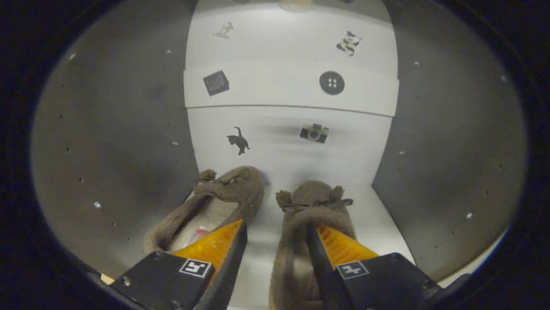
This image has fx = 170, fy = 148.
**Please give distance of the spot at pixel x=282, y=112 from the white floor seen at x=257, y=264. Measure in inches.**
Approximately 9.1 inches.

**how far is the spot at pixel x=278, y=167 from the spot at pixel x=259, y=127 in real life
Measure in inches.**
Approximately 3.3 inches.

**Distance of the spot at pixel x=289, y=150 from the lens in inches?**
Approximately 10.6 inches.

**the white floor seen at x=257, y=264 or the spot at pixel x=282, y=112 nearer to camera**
The white floor seen at x=257, y=264.

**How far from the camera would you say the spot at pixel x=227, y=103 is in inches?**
Approximately 9.4 inches.

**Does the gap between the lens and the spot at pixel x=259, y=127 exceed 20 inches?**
No.

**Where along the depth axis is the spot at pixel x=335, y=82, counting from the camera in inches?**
Approximately 8.4 inches.

